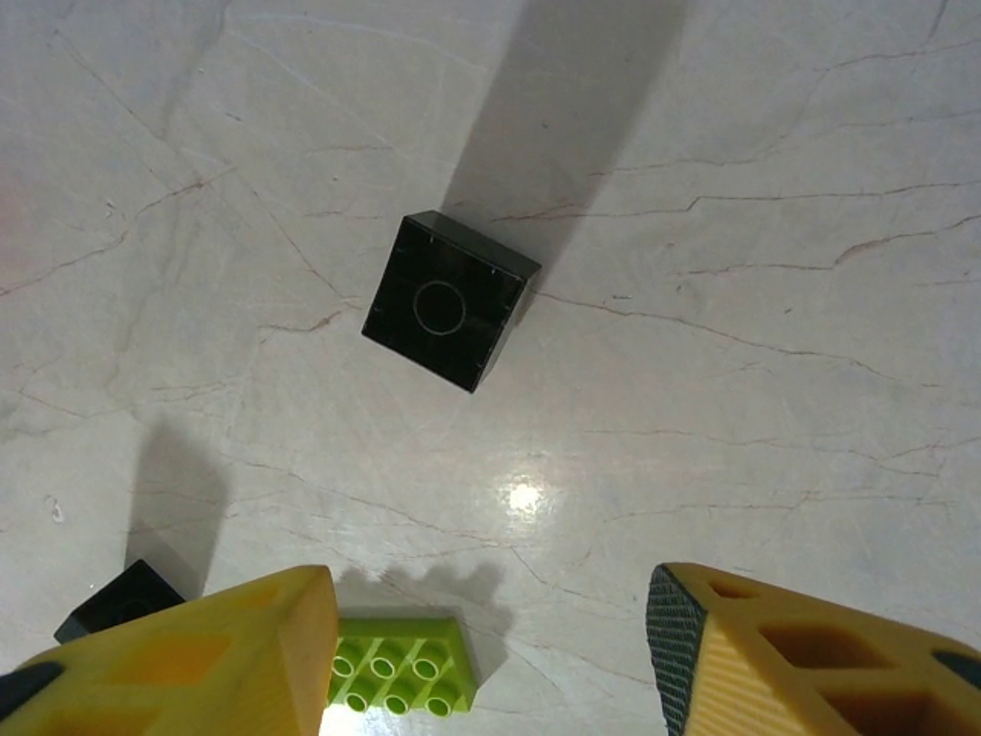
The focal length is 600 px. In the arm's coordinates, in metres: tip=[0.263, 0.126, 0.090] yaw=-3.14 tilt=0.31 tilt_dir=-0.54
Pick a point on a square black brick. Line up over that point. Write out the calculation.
Square black brick: pixel (452, 301)
Where the gripper would land: (566, 412)
Error right in the picture ≈ -0.024 m
Error up in the picture ≈ 0.035 m
Picture right, in the arm's axes = (cos(yaw), sin(yaw)) = (cos(-3.14), sin(-3.14)) = (-1.000, -0.002)
Picture up, in the arm's axes = (-sin(yaw), cos(yaw)) = (0.002, -1.000)
Move = error right × picture right + error up × picture up = -0.024 × (-1.000, -0.002) + 0.035 × (0.002, -1.000) = (0.024, -0.035) m
Target = tip + move = (0.263, 0.126) + (0.024, -0.035) = (0.287, 0.091) m
Length of the move = √(0.024² + (-0.035)²) = 0.042 m
Lined up before the move (within 0.02 m)? 0.042 ≥ 0.02, so no
